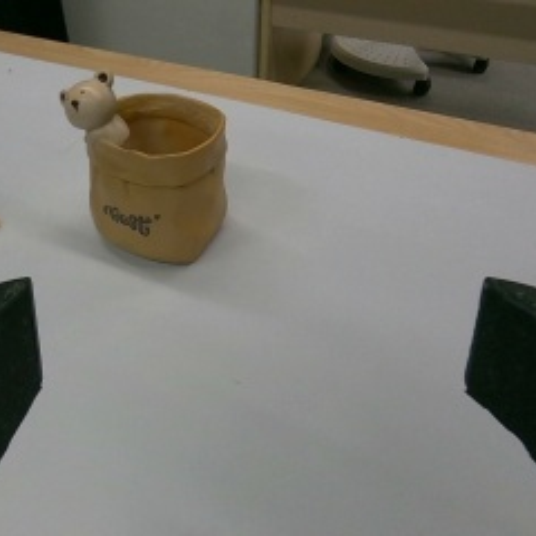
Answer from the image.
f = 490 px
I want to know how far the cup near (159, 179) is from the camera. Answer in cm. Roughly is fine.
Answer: 25 cm
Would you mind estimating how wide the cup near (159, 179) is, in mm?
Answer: 74 mm
